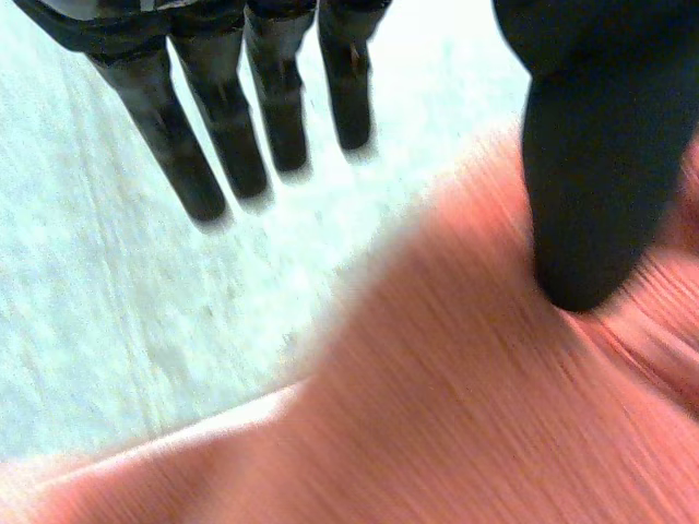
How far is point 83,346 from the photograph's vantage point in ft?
1.718

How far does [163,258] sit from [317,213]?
0.251 metres

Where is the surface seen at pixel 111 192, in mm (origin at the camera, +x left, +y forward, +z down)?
(309, 551, -95)

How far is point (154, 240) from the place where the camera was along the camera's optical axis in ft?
1.889

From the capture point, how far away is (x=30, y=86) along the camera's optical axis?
1.674 ft

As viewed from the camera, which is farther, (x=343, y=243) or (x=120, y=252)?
(x=343, y=243)

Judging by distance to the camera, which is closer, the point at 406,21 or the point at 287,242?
the point at 287,242

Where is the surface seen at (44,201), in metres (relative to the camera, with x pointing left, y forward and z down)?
(0.368, 0.511, -0.077)

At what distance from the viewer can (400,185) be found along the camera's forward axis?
81.5 centimetres

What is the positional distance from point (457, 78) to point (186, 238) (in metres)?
0.670

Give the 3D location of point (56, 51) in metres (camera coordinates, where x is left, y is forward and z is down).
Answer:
(0.365, 0.528, -0.266)

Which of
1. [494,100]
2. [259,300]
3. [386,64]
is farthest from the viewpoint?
[494,100]

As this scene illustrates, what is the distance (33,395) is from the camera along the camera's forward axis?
1.621 ft

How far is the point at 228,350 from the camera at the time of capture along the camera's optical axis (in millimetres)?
621

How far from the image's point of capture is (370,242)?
769 millimetres

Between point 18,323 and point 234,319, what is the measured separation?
254 mm

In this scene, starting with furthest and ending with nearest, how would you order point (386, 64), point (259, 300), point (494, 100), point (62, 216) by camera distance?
point (494, 100), point (386, 64), point (259, 300), point (62, 216)

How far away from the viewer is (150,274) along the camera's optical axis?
1.869 ft

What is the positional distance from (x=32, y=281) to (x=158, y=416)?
0.228 metres

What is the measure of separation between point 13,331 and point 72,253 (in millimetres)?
107

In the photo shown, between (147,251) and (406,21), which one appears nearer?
(147,251)

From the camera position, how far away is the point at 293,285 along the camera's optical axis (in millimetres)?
682

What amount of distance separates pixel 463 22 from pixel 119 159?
78.5 cm
